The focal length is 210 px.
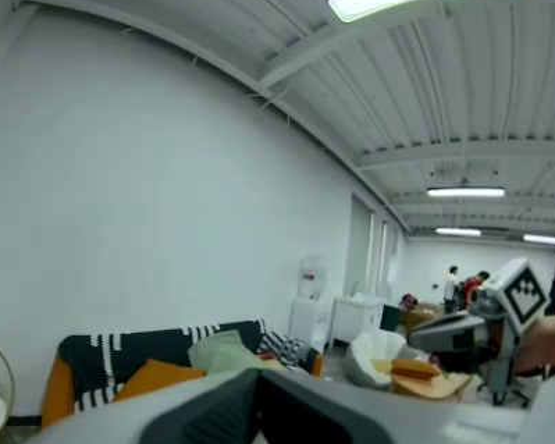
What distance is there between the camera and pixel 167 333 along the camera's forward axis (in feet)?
3.770

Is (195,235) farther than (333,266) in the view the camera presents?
No

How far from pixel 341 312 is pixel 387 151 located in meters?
2.326

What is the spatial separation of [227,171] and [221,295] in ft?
3.246

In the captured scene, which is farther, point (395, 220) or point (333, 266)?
point (395, 220)

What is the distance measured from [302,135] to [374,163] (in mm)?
1155

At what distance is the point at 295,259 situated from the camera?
2.229 m

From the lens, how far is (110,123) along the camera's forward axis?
103.7cm

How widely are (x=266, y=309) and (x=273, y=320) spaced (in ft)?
0.576

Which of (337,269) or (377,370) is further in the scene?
(337,269)

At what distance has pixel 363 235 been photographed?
403.3 centimetres

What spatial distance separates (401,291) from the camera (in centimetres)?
622.3

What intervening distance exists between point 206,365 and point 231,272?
0.749 meters

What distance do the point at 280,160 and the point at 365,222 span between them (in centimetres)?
266.9

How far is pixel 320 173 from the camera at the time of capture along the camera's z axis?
8.816ft

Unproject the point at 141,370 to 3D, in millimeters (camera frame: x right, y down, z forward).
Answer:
(-741, 791, 810)

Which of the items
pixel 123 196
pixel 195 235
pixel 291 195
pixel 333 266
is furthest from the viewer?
pixel 333 266

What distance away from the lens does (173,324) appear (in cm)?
121.3

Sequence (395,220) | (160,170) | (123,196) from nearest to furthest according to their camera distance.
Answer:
(123,196), (160,170), (395,220)

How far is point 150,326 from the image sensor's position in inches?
43.29

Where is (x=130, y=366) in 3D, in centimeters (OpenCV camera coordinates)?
(-87.4, 83.2, 86.7)

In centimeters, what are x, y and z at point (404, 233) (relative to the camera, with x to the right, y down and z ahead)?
(412.9, 23.1, 651.4)

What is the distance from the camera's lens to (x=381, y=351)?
2.148 meters
